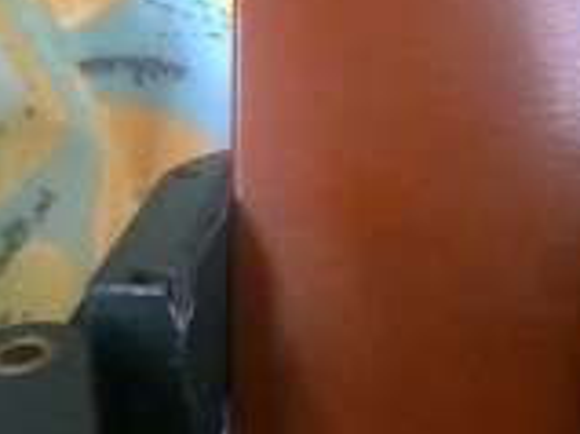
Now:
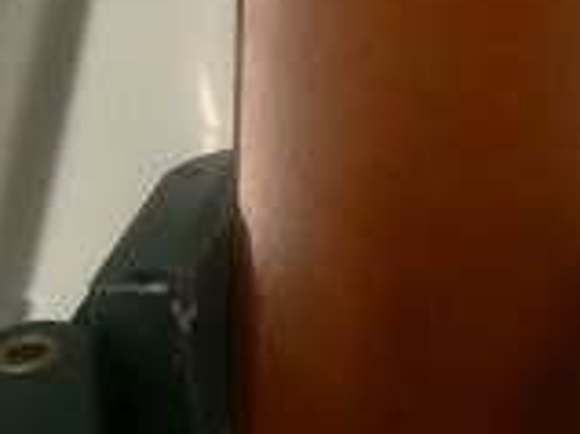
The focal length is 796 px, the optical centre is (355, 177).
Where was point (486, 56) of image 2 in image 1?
moved
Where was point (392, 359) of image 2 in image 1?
moved
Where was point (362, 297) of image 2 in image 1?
moved
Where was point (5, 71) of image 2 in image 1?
out of view
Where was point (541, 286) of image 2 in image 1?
moved
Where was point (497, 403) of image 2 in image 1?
moved
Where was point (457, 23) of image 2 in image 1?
moved
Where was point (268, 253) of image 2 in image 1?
moved
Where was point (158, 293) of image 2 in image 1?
on the gripper
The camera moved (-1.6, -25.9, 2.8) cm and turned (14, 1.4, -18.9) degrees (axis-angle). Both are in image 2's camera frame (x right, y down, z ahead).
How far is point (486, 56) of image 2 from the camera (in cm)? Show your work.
Same point in image 1: it moved, so can't triangulate
Estimated depth ≈ 8.2 cm
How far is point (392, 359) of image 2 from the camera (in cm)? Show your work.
Same point in image 1: it moved, so can't triangulate
Estimated depth ≈ 7.7 cm
